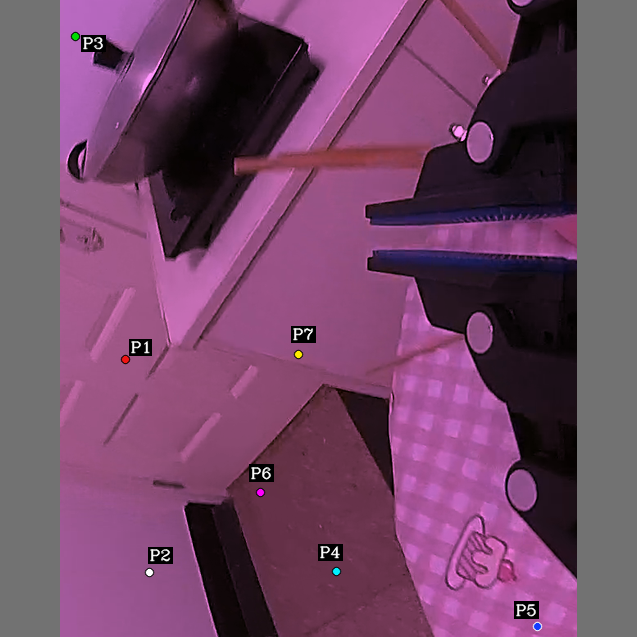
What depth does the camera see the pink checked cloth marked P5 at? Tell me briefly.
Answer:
25.0 centimeters.
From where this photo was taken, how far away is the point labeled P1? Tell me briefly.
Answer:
Roughly 119.3 centimeters from the viewpoint.
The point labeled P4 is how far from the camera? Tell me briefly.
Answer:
I'd estimate 125.5 centimeters.
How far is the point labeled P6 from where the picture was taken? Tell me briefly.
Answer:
The point labeled P6 sits about 160.1 centimeters away.
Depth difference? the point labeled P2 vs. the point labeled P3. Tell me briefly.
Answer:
Depth difference is 69.9 centimeters.
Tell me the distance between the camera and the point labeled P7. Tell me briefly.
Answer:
Looks like 63.2 centimeters.
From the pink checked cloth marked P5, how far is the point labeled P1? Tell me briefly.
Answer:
That's roughly 112.6 centimeters.
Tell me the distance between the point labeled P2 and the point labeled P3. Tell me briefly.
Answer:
My estimate is 146.6 centimeters.
